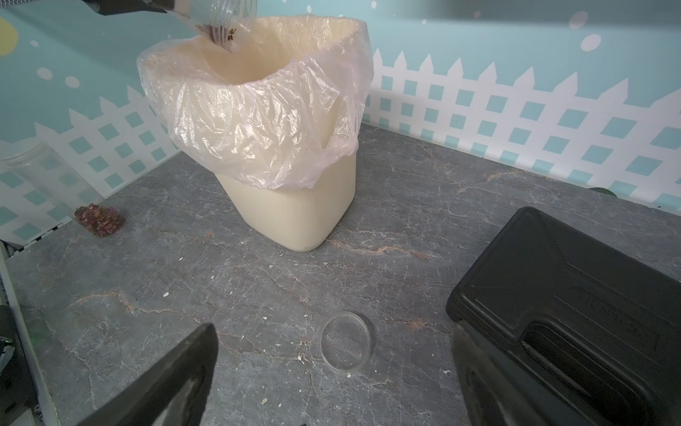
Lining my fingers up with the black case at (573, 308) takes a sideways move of twenty-five centimetres right.
